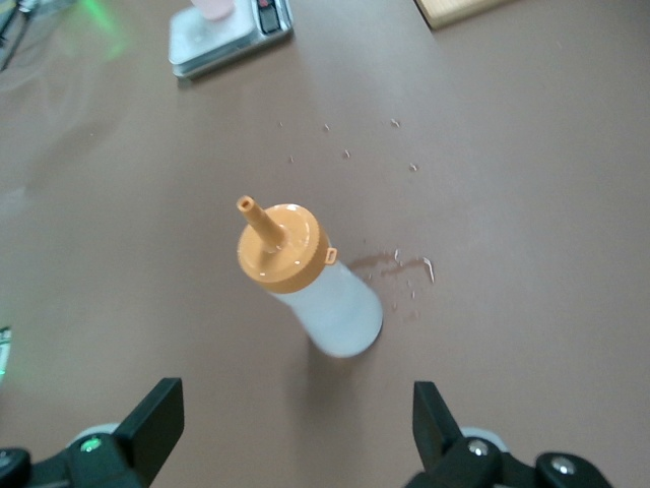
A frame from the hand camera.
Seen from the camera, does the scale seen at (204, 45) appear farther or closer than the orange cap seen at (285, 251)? farther
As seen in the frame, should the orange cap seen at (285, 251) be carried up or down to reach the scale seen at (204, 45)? up
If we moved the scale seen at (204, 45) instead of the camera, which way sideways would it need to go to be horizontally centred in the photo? right
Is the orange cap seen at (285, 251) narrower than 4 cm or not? no
